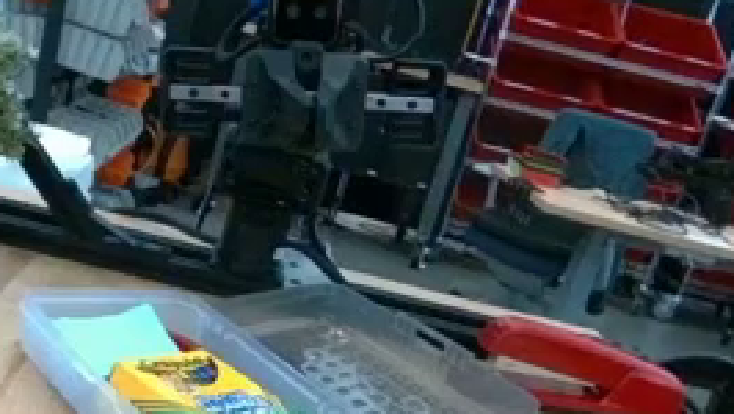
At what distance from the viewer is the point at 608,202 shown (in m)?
2.852

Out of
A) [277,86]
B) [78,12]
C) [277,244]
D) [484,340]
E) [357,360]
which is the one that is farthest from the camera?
[78,12]

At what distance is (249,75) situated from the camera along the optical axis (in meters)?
0.566

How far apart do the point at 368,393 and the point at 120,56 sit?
2.331 meters

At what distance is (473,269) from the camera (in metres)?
4.368

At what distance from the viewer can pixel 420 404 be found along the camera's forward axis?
1.926 ft

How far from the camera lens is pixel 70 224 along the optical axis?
0.719 meters

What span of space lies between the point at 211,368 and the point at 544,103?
425.6 centimetres

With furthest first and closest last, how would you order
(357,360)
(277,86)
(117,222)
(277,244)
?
(117,222) → (277,244) → (357,360) → (277,86)

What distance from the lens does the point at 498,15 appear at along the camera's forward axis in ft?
15.773

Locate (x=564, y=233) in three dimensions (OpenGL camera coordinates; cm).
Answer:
(71.4, -10.8, -348.0)

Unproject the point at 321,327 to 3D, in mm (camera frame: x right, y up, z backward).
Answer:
(-37, -93, -685)

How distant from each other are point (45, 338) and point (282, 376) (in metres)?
0.139

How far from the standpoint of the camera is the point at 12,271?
0.657 meters

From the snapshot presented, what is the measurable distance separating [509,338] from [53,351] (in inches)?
13.70

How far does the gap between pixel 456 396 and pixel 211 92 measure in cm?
25.6

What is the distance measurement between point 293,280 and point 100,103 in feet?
7.727

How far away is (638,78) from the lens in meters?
4.725

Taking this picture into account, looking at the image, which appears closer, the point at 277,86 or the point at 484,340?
the point at 277,86

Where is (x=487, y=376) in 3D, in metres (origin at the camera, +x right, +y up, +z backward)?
(0.076, -0.111, -0.591)

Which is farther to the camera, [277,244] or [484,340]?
[277,244]

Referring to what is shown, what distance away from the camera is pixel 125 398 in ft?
1.425

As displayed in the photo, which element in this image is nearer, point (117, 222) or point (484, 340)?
point (484, 340)
